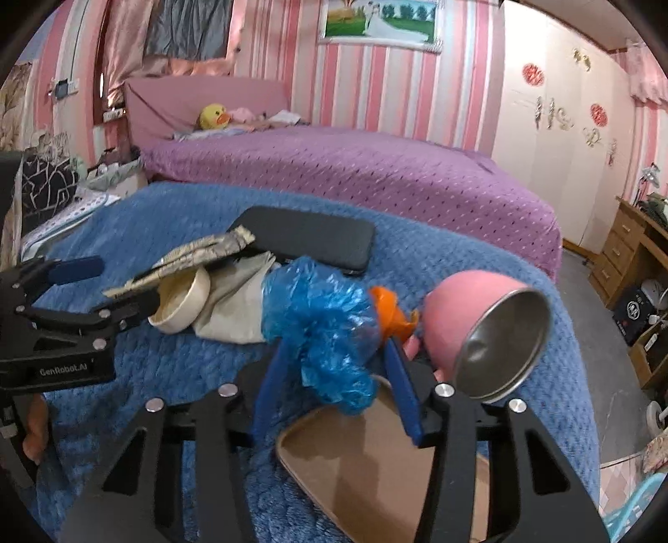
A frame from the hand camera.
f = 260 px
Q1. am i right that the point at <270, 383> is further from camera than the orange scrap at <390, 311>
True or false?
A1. false

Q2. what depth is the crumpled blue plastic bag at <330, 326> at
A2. Roughly 128 mm from the viewpoint.

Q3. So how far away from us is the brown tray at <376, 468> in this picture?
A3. Its depth is about 102 mm.

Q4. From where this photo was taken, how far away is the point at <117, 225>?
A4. Roughly 284 mm from the viewpoint.

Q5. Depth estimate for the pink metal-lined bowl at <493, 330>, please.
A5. It's 161 mm away.

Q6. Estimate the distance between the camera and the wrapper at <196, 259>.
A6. I'd estimate 159 mm.

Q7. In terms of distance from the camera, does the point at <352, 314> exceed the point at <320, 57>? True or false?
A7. false

